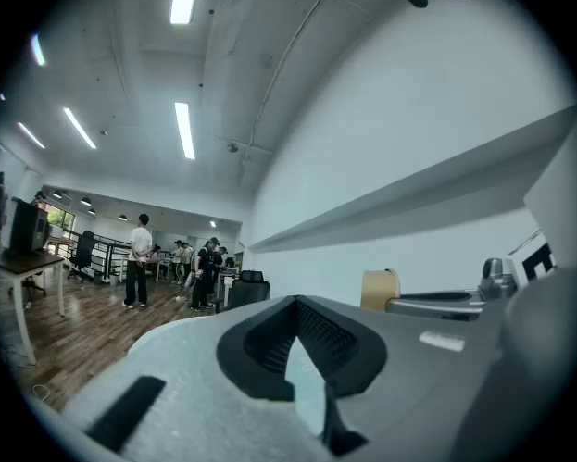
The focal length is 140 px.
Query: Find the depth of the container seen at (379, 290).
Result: 0.149 m
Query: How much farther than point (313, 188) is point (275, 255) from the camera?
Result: 0.914 m
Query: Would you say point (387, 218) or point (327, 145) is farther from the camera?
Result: Point (327, 145)
